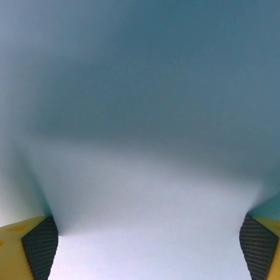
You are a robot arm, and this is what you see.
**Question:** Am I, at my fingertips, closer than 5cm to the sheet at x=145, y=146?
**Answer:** yes

